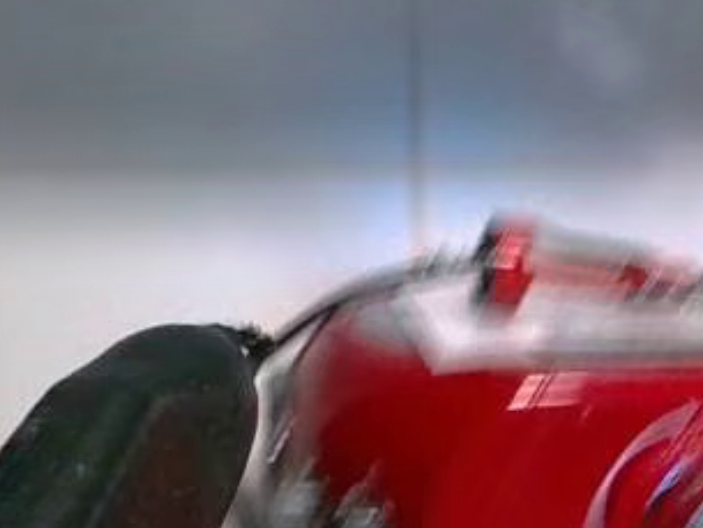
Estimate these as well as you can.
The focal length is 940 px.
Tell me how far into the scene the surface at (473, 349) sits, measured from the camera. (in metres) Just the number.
0.285
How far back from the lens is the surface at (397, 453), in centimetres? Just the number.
27.5
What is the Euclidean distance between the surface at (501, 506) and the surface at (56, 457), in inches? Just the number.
8.0
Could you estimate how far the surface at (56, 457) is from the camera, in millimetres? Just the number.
71
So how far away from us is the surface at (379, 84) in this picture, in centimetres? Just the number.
47.6
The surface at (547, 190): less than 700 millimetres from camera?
Yep
